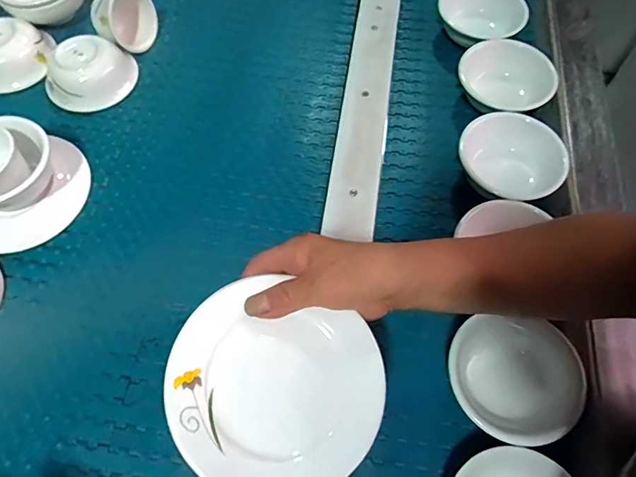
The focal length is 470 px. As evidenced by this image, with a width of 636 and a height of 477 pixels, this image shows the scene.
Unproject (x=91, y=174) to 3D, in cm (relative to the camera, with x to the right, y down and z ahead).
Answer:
(-25.9, -7.4, 53.4)

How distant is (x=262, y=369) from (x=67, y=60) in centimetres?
46.0

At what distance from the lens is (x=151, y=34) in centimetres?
62.1

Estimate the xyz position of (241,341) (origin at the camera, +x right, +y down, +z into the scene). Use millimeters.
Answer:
(-55, 74, 334)

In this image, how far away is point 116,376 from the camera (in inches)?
17.20

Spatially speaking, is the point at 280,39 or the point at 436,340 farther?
the point at 280,39

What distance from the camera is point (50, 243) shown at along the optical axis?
19.66 inches

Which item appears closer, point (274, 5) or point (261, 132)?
point (261, 132)

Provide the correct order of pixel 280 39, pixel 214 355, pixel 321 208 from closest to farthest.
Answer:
pixel 214 355, pixel 321 208, pixel 280 39

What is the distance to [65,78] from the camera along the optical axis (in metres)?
0.563

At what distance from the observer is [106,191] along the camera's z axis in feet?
1.727

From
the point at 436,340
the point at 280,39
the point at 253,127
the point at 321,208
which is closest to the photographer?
the point at 436,340

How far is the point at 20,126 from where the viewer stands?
48.8 cm

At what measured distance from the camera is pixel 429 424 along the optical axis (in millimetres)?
420

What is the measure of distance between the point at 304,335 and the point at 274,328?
0.075 ft

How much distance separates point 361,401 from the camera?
1.088 feet

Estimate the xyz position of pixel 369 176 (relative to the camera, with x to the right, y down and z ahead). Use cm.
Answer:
(5.8, -7.0, 52.3)

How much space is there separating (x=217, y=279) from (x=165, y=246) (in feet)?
0.228

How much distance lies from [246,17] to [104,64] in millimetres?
205

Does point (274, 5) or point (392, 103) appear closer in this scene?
point (392, 103)

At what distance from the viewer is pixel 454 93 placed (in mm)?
584

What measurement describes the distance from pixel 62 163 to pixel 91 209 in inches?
2.65

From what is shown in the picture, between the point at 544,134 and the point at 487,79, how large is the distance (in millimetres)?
96
